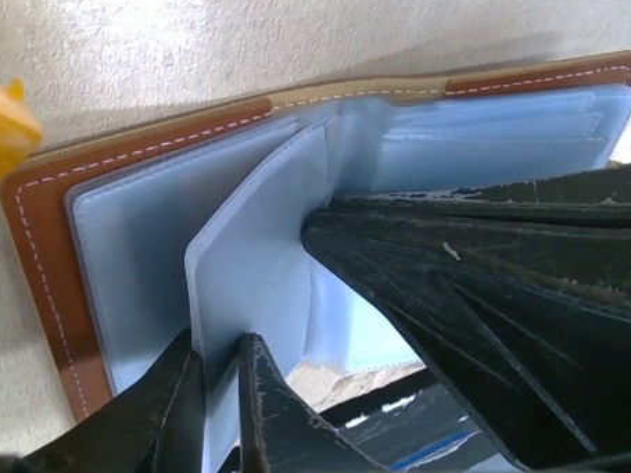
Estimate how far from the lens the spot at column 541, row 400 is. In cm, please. Approx. 14.4 cm
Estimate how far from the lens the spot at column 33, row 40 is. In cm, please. Approx. 9.5 cm
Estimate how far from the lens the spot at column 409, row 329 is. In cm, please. Approx. 14.6 cm
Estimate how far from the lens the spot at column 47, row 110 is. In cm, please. Approx. 10.3 cm
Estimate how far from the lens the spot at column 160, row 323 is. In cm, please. Approx. 14.5 cm
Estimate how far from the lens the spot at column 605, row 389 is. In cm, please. Approx. 12.9 cm
